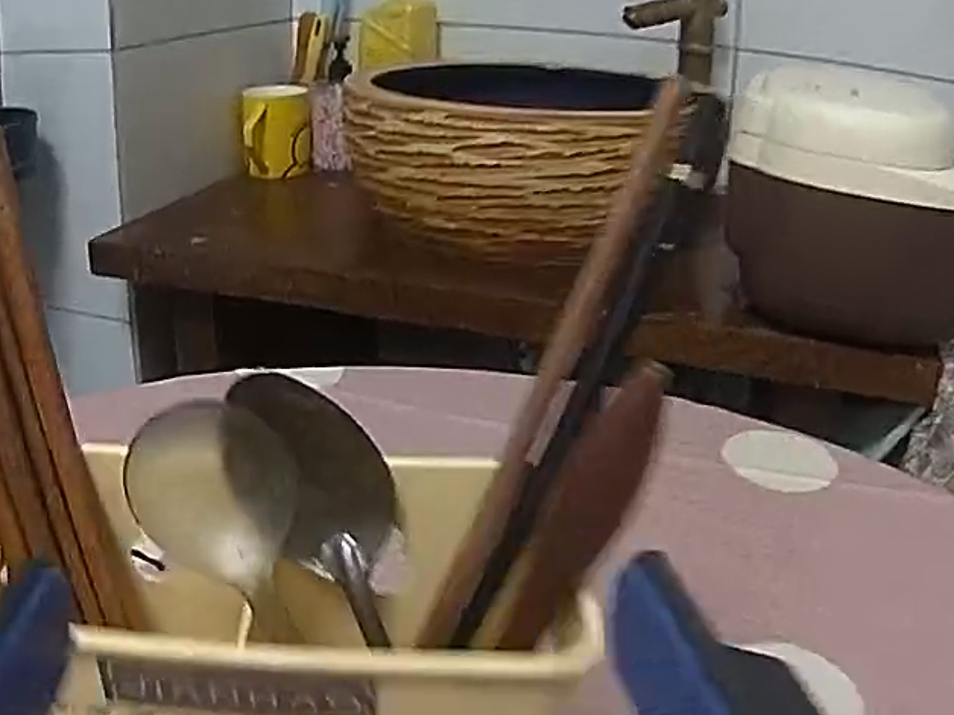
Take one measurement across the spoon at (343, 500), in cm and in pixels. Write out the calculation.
Physical size ≈ 2.6 cm
Edge pixels: (291, 521), (394, 481)
Apparent size = sqrt((394 - 291)^2 + (521 - 481)^2) = 110 px
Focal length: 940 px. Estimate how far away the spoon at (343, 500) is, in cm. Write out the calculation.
Distance = focal length * physical size / apparent size = 940 * 2.6 / 110 = 22.2 cm
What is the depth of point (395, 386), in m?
0.602
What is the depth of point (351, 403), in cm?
58.1
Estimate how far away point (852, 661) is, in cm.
34.2
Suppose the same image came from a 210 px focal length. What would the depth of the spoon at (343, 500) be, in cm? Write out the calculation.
Distance = focal length * physical size / apparent size = 210 * 2.6 / 110 = 5.0 cm
